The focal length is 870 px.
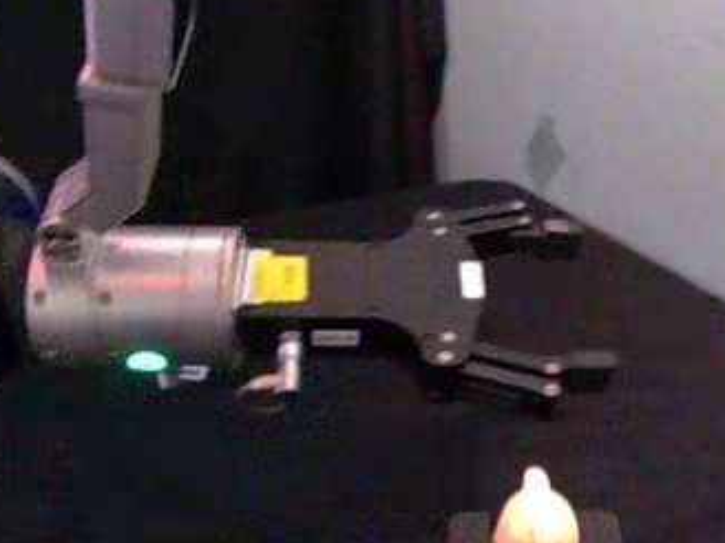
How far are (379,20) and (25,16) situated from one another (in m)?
0.337

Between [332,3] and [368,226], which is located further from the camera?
[332,3]

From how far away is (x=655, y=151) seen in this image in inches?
25.63

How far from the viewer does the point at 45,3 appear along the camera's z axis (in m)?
0.870

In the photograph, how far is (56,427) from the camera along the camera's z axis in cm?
51.7

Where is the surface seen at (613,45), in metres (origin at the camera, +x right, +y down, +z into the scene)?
(0.200, -0.182, 0.674)

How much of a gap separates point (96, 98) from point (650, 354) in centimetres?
39.3

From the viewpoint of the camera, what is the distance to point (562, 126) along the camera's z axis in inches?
30.11

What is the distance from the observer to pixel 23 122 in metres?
0.905

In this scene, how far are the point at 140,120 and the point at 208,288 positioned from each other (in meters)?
0.079

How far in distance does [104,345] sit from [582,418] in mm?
270

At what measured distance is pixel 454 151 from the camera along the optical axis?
38.80 inches

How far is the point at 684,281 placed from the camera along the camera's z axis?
2.058 feet

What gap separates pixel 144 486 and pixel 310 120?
0.599 metres

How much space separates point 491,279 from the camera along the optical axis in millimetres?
666

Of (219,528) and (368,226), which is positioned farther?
(368,226)

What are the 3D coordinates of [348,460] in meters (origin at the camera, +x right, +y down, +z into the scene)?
(-0.006, 0.101, 0.471)

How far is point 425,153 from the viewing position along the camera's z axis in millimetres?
1000

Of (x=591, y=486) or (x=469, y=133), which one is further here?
(x=469, y=133)

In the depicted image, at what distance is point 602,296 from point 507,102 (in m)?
0.297

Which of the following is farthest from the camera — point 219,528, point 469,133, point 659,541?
point 469,133

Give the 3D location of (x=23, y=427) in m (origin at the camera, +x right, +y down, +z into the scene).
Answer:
(-0.187, 0.087, 0.519)

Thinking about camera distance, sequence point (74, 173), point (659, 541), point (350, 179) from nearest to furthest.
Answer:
point (74, 173) → point (659, 541) → point (350, 179)
